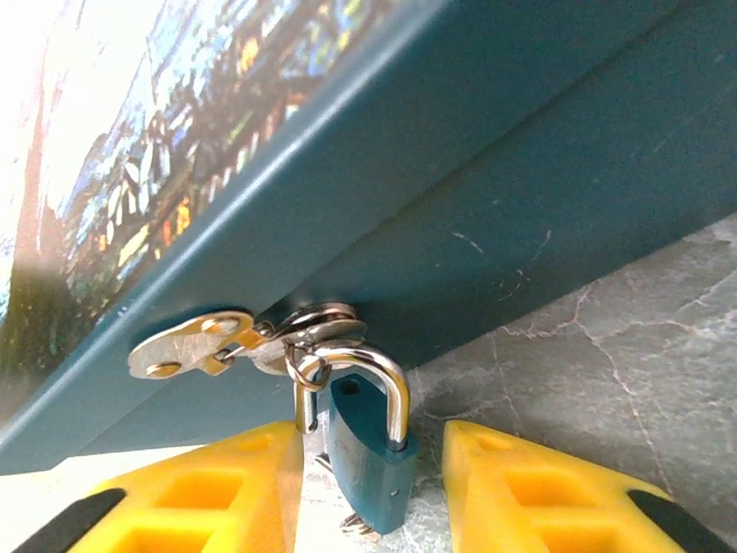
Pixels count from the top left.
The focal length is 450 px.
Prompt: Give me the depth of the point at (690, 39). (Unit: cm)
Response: 4.3cm.

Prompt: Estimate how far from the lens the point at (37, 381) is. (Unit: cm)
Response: 7.4cm.

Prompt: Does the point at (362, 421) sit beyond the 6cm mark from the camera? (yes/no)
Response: Yes.

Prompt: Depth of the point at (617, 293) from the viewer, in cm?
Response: 8.6cm.

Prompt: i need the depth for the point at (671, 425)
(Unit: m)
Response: 0.076m.

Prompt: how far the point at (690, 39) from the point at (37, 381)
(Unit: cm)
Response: 10.1cm.

